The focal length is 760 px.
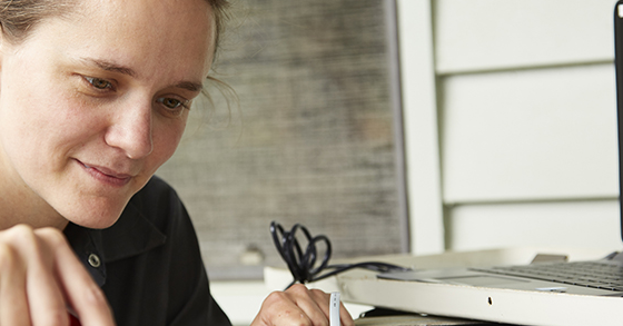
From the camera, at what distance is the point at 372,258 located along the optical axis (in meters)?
1.08

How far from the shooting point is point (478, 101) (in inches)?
56.2

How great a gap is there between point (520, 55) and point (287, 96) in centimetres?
46

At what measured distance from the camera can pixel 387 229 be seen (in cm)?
151

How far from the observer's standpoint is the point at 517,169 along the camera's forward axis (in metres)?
1.40

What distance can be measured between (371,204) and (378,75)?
0.84ft

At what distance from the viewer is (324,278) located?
35.7 inches

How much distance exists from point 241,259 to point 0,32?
2.88ft

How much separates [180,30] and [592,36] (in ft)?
2.93

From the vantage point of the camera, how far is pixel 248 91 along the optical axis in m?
1.57

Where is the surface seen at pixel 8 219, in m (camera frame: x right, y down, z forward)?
(-0.36, 0.07, 0.89)

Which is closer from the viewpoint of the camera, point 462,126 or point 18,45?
point 18,45

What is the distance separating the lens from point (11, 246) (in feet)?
1.31

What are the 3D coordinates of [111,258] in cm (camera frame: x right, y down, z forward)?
(-25, 12, 95)

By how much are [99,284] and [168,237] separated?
0.17m

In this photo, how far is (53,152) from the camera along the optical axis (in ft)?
2.42

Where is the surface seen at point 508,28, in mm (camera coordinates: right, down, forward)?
(359, -245, 1402)

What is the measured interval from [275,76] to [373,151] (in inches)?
10.1

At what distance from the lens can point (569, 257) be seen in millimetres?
1036

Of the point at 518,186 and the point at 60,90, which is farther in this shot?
the point at 518,186

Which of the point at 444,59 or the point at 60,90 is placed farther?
the point at 444,59
